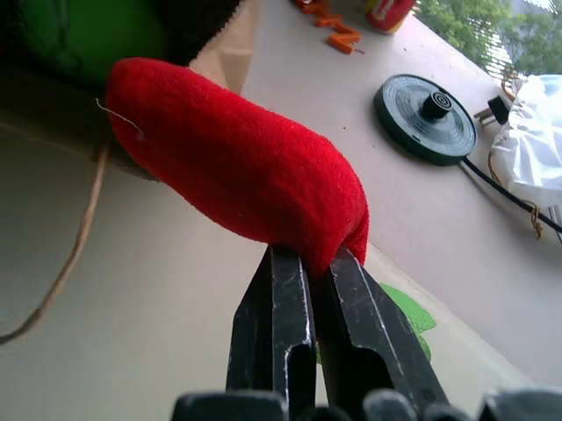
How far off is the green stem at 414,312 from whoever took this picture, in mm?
220 millimetres
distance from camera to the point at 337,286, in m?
0.068 metres
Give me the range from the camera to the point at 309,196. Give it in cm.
7.7 centimetres
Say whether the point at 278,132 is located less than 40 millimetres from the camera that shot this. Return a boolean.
False
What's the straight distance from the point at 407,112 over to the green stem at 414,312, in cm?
17.8 centimetres
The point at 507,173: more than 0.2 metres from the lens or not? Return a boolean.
True
